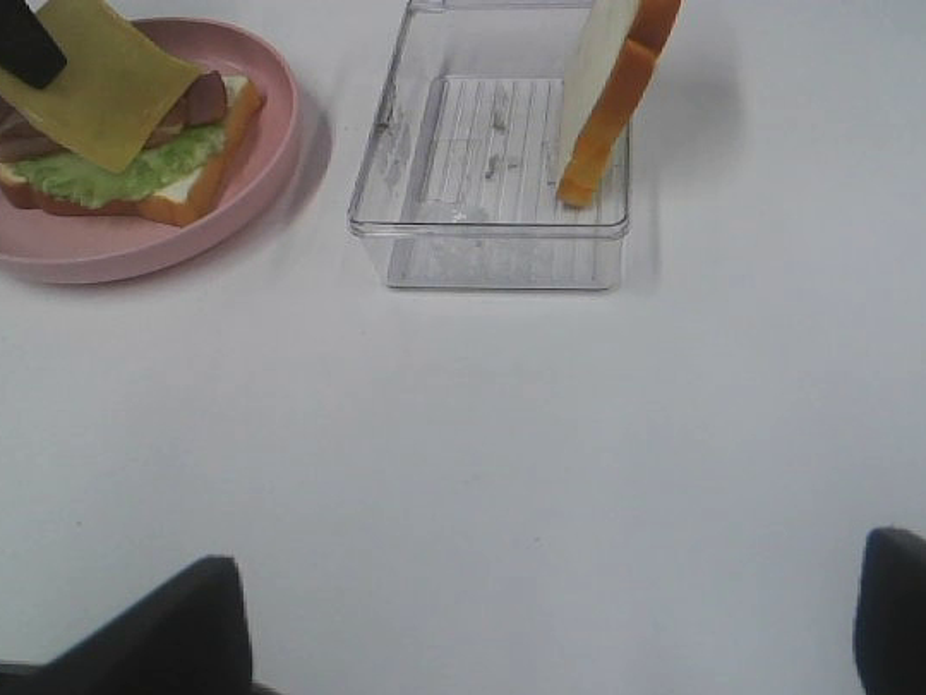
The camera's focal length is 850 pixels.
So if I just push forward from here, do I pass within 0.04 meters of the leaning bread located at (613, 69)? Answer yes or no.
no
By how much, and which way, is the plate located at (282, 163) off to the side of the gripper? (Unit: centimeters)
left by 12.8 centimeters
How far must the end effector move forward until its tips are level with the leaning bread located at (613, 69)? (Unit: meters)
0.308 meters
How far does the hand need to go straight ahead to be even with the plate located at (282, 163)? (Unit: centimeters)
37.2 centimeters
